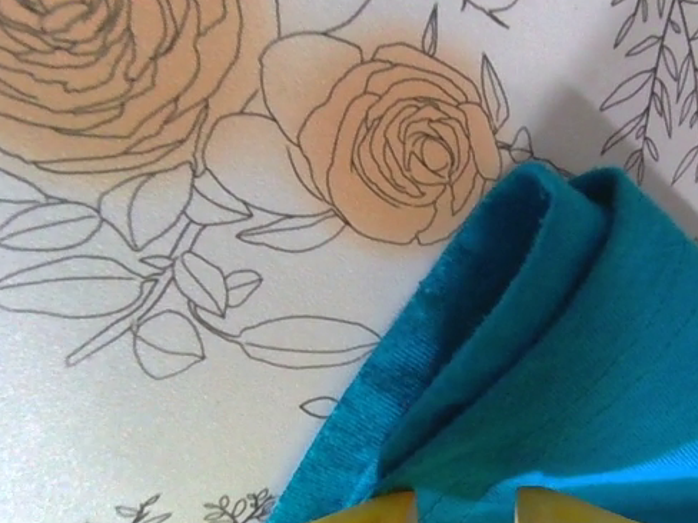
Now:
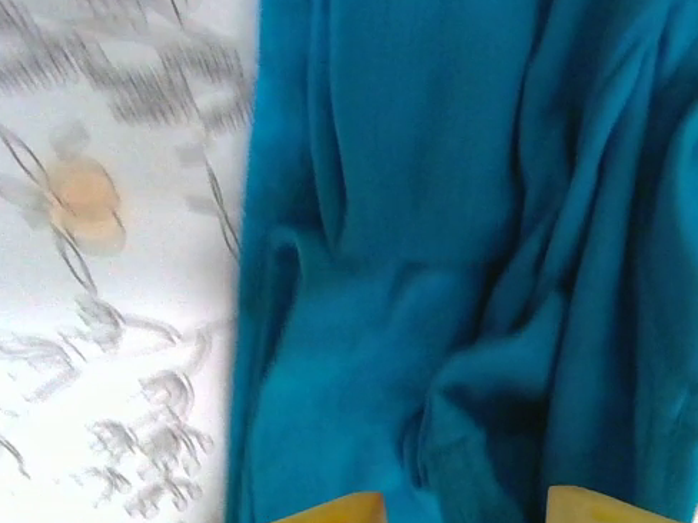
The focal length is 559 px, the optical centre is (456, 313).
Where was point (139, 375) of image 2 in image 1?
out of view
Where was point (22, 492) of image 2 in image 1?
out of view
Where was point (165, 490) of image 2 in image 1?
out of view
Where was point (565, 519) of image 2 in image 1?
on the gripper
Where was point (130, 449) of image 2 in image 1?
out of view
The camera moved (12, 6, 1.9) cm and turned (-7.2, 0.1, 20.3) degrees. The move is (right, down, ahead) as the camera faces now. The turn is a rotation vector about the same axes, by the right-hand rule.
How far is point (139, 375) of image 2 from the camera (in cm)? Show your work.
Match in image 1: out of view, so can't triangulate
Estimated depth ≈ 12.5 cm
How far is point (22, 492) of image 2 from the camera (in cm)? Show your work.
Match in image 1: out of view, so can't triangulate
Estimated depth ≈ 12.2 cm
